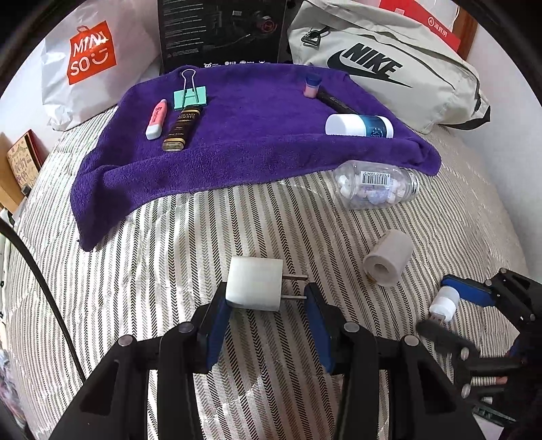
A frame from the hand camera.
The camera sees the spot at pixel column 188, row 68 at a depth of 217 mm.
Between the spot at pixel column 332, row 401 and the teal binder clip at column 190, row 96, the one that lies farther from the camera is the teal binder clip at column 190, row 96.
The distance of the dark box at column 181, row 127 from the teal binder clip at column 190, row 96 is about 68 mm.
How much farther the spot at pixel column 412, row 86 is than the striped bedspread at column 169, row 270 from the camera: 76 mm.
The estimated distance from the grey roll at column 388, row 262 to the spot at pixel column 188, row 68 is 343 mm.
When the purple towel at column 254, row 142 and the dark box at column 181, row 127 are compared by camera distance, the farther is the dark box.
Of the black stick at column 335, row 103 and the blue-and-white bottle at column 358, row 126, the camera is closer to the blue-and-white bottle.
